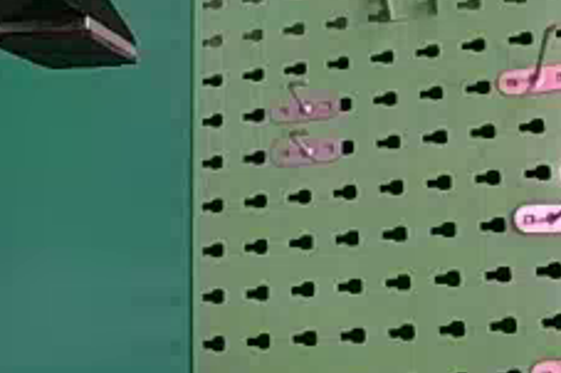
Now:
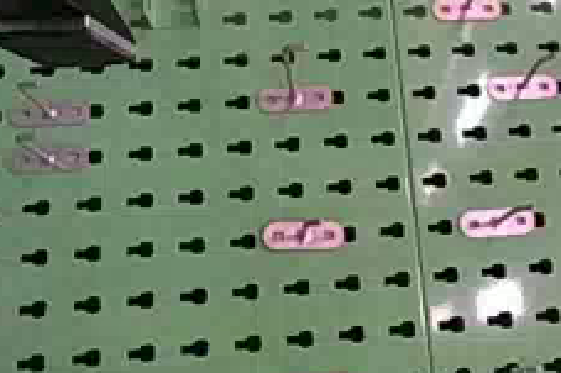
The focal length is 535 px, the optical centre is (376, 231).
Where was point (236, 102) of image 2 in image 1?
[476, 87]
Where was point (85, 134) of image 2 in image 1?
[337, 126]
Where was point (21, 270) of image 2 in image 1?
[289, 254]
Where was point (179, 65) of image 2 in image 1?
[418, 54]
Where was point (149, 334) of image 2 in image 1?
[408, 314]
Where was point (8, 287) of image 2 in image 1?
[280, 269]
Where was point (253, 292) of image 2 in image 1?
[505, 275]
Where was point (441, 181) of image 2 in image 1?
out of view
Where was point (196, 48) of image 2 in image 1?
[434, 36]
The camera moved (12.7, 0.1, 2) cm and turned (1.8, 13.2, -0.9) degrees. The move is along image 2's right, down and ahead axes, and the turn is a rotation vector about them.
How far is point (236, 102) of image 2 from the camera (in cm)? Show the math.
In image 1: (476, 87)
Lens distortion: small
Corrected for the turn = (476, 87) rotated by (-1.8, -13.2, 0.9) degrees = (353, 108)
Disparity in x = 353 - 236 = 117 px
Pixels from centre = 353 - 376 = -23 px
Depth = (focal length · move right - pixels from centre · move ahead) / disparity = (535 · 12.7 - (-23) · 2) / 117 = (6794.5 - (-46)) / 117 = 6840.5 / 117 = 58.5 cm
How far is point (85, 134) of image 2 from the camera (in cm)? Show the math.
In image 1: (337, 126)
Lens distortion: small
Corrected for the turn = (337, 126) rotated by (-1.8, -13.2, 0.9) degrees = (211, 138)
Disparity in x = 211 - 85 = 126 px
Pixels from centre = 211 - 376 = -165 px
Depth = (focal length · move right - pixels from centre · move ahead) / disparity = (535 · 12.7 - (-165) · 2) / 126 = (6794.5 - (-330)) / 126 = 7124.5 / 126 = 56.5 cm
